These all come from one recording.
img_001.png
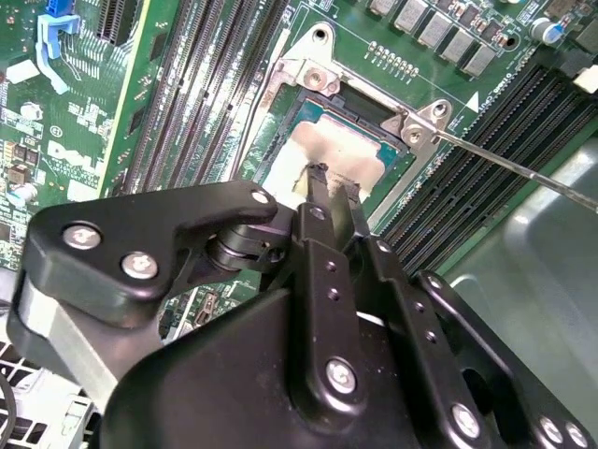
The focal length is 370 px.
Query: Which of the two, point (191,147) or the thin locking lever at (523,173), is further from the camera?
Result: point (191,147)
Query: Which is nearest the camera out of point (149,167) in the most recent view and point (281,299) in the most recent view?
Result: point (281,299) in the most recent view
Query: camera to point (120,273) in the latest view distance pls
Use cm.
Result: 6.6
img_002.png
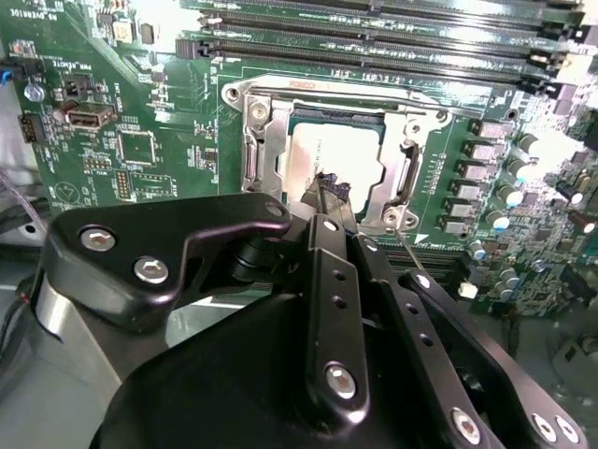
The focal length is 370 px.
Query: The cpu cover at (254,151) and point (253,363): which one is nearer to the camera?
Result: point (253,363)
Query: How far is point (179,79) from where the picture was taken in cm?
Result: 15.8
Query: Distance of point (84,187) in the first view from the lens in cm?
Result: 17.6
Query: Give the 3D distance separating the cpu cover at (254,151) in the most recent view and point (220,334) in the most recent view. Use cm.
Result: 11.2
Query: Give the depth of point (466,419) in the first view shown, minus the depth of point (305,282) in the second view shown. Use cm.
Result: -2.5
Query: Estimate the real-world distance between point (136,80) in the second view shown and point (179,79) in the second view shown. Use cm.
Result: 1.9
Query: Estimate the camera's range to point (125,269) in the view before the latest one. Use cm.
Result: 6.7
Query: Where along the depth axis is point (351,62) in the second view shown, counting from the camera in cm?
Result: 15.2
